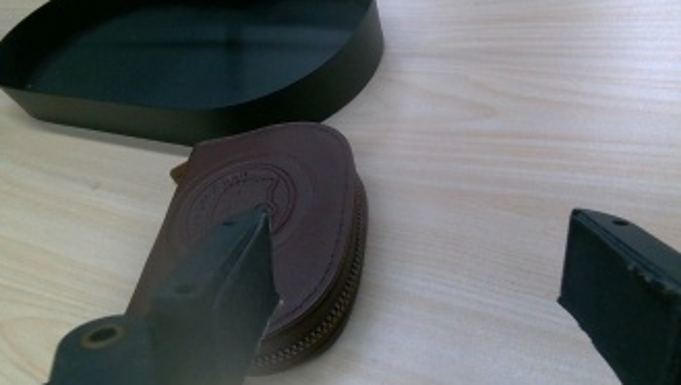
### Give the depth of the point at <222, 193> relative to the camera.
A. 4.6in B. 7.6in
B.

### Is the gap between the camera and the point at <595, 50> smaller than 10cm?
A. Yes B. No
B.

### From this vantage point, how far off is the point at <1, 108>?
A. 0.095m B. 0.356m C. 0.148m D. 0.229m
B.

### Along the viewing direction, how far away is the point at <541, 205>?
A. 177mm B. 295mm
A.

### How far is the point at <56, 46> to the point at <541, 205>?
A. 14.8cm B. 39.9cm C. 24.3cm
B.

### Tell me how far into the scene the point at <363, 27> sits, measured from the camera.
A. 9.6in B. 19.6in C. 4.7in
A.

